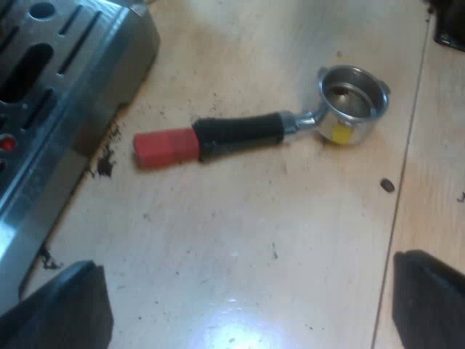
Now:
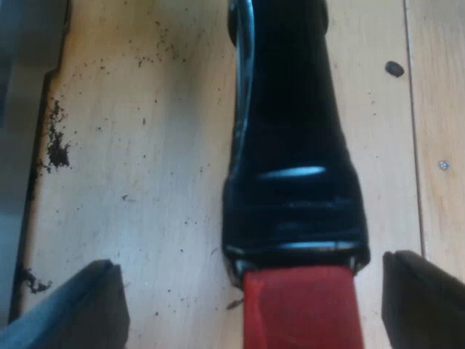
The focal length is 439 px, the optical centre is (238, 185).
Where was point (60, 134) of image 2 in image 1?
[112, 151]
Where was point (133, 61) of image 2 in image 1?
[187, 116]
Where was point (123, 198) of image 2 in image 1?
[144, 215]
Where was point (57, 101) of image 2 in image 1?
[117, 126]
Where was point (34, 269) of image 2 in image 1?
[52, 249]
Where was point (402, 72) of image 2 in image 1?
[393, 189]
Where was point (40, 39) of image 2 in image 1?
[126, 77]
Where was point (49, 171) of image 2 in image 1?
[92, 177]
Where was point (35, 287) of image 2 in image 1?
[48, 264]
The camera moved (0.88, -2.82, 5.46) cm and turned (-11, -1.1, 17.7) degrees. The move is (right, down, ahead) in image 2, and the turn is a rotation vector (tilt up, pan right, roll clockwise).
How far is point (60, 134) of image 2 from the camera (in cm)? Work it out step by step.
Match in image 1: (112, 151)
Lens distortion: small
Corrected for the turn = (112, 151) rotated by (11, 1.1, -17.7) degrees = (100, 106)
Parallax in x = 100 - 60 = 40 px
Pixels from centre = 100 - 238 = -138 px
Depth = (focal length · move right - pixels from centre · move ahead) / parallax = (439 · 0.88 - (-138) · 5.46) / 40 = (386.32 - (-753.48)) / 40 = 1139.8 / 40 = 28.5 cm
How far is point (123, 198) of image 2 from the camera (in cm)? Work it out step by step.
Match in image 1: (144, 215)
Lens distortion: small
Corrected for the turn = (144, 215) rotated by (11, 1.1, -17.7) degrees = (153, 158)
Parallax in y = 158 - 198 = -40 px
Pixels from centre = 158 - 185 = -27 px
Depth = (focal length · move down - pixels from centre · move ahead) / parallax = (439 · (-2.82) - (-27) · 5.46) / (-40) = (-1237.98 - (-147.42)) / (-40) = -1090.56 / (-40) = 27.3 cm
